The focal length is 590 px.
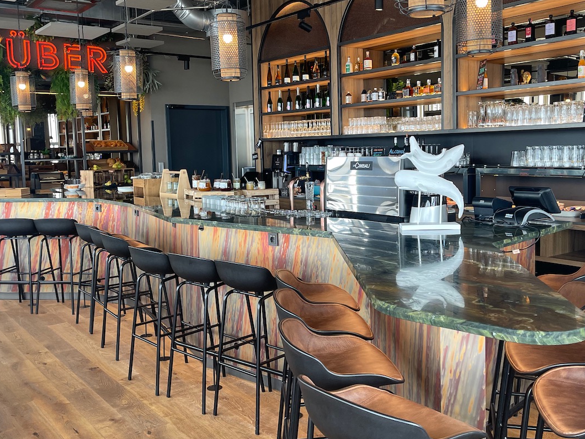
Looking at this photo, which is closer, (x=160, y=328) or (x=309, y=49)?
(x=160, y=328)

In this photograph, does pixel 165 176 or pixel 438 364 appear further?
pixel 165 176

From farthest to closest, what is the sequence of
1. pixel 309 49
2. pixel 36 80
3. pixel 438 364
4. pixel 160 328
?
1. pixel 36 80
2. pixel 309 49
3. pixel 160 328
4. pixel 438 364

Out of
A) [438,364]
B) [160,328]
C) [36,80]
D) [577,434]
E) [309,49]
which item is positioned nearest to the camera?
[577,434]

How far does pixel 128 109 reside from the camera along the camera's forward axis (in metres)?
10.7

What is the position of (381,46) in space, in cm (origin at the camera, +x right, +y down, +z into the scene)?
(109, -212, 708)

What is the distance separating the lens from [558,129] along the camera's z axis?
5.25 metres

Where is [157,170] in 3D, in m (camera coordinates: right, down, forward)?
(-2.36, -0.87, 10.47)

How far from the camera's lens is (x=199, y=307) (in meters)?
4.42

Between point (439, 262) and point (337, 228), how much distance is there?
100 centimetres

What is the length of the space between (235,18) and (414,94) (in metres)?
2.95

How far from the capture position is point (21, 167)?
30.5 feet

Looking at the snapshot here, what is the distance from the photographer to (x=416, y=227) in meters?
2.98

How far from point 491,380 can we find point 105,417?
2166 millimetres

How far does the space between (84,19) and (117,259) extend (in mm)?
4624

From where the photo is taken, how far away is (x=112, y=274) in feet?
19.8

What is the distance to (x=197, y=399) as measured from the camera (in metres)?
3.71

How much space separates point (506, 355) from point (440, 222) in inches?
40.8

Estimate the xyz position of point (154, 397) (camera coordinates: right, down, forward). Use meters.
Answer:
(-0.85, 1.10, 3.77)

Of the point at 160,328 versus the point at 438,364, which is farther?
the point at 160,328

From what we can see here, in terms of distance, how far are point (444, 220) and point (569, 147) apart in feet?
8.43

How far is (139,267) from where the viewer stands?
13.0 ft

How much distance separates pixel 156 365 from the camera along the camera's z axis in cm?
400
